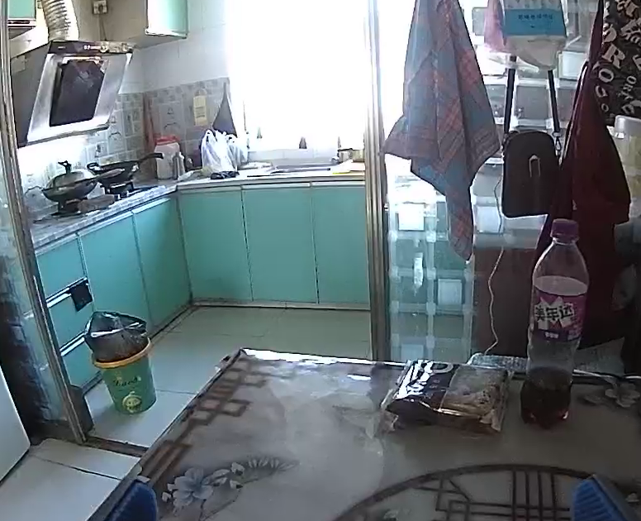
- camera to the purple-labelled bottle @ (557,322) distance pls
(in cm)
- Close to 50.9 centimeters.
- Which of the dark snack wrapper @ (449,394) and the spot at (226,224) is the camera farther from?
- It's the spot at (226,224).
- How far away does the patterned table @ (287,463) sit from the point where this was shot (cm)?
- Around 54.2 centimeters.
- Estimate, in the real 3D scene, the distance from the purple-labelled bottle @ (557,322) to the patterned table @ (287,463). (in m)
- They're about 0.342 meters apart.
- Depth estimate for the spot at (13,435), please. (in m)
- It's roughly 1.675 meters from the lens.
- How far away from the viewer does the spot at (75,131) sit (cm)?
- Around 263.1 centimeters.
